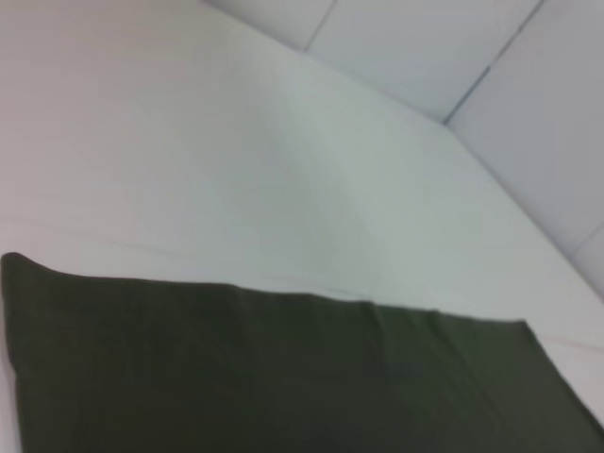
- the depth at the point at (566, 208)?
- Around 93.5 cm.
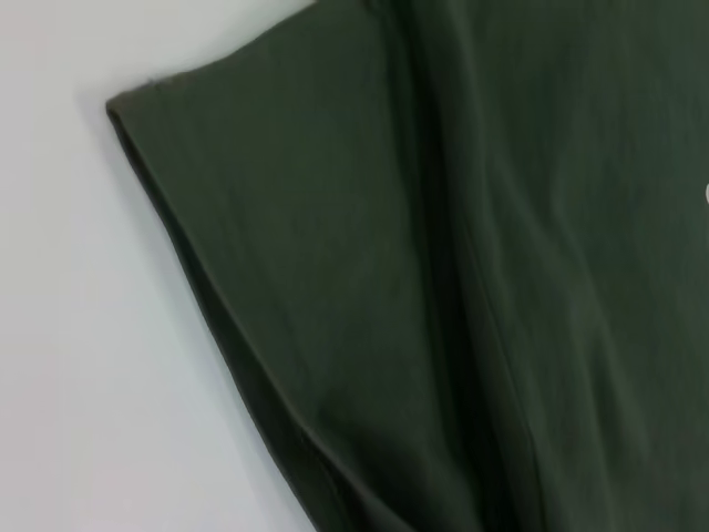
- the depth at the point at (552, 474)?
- Around 19.6 cm.
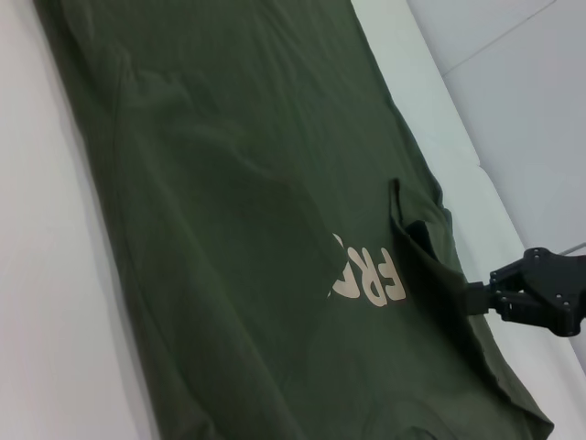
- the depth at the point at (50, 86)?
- Around 27.0 cm.
